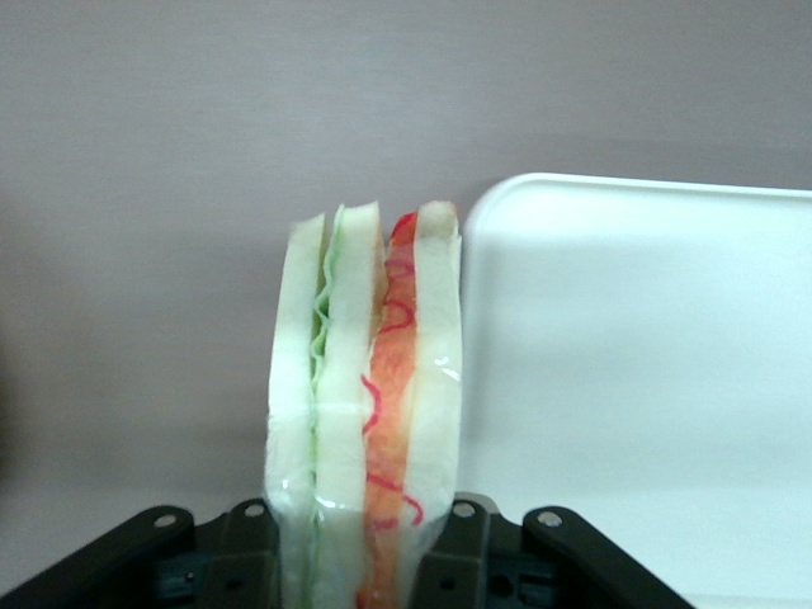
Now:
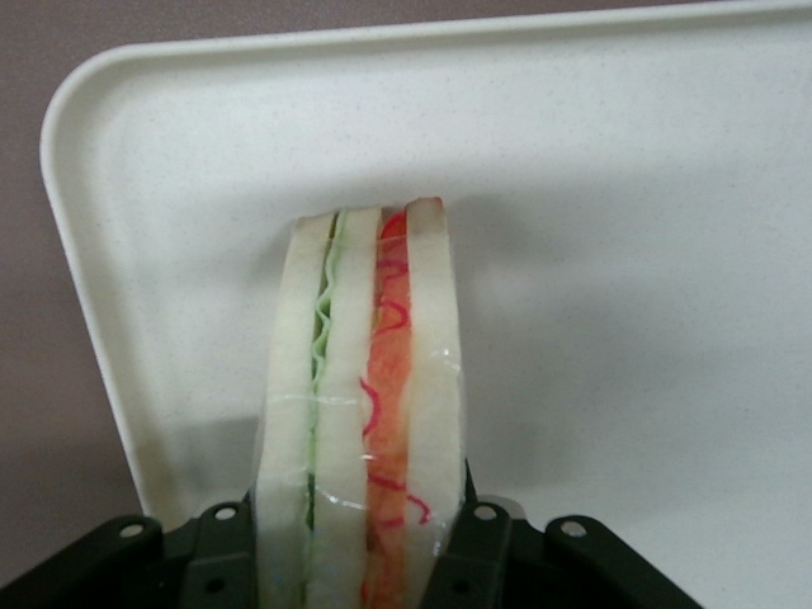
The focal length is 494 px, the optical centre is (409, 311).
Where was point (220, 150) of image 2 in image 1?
[566, 229]
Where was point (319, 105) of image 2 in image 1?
[629, 212]
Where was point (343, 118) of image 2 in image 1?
[641, 221]
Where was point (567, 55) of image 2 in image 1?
[778, 203]
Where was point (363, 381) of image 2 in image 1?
moved
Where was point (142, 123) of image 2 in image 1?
[527, 208]
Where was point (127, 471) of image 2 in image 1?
hidden
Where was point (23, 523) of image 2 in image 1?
hidden
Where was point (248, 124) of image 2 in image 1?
[586, 217]
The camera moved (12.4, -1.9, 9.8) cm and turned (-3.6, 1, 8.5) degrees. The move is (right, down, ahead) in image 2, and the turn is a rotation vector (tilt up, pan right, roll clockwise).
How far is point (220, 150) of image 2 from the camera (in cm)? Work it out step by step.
Same point in image 1: (566, 229)
Lens distortion: small
Without the rotation = (566, 229) rotated by (3.6, -1, -8.5) degrees = (542, 175)
Disparity in x = 542 - 220 = 322 px
Pixels from centre = 542 - 409 = 133 px
Depth = (focal length · move right - pixels from centre · move ahead) / disparity = (494 · 12.4 - 133 · 9.8) / 322 = (6125.6 - 1303.4) / 322 = 4822.2 / 322 = 15.0 cm
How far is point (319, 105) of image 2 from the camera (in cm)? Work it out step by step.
Same point in image 1: (629, 212)
Lens distortion: small
Without the rotation = (629, 212) rotated by (3.6, -1, -8.5) degrees = (603, 149)
Disparity in x = 603 - 319 = 284 px
Pixels from centre = 603 - 409 = 194 px
Depth = (focal length · move right - pixels from centre · move ahead) / disparity = (494 · 12.4 - 194 · 9.8) / 284 = (6125.6 - 1901.2) / 284 = 4224.4 / 284 = 14.9 cm
